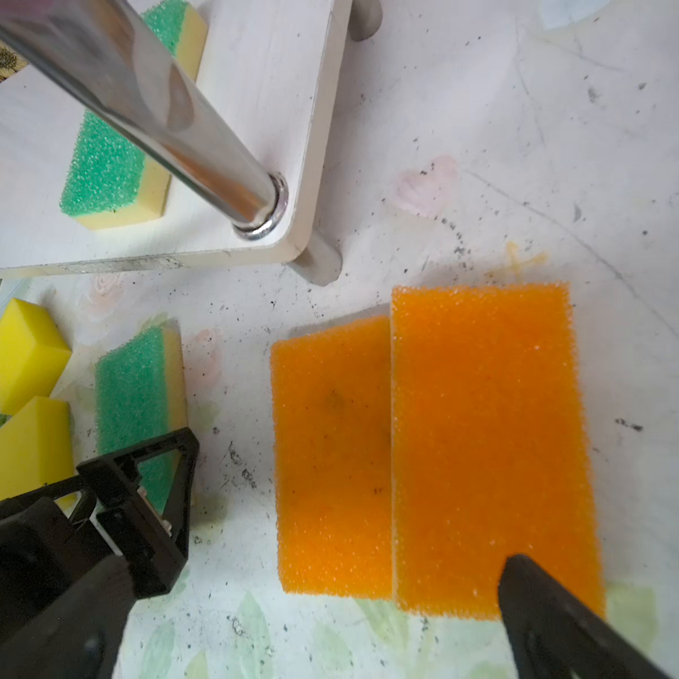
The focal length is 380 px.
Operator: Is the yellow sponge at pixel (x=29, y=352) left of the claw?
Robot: yep
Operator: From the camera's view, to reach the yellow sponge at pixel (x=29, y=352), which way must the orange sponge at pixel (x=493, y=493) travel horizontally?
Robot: left
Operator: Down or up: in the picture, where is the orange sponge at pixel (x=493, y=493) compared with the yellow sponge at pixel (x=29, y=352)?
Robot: down
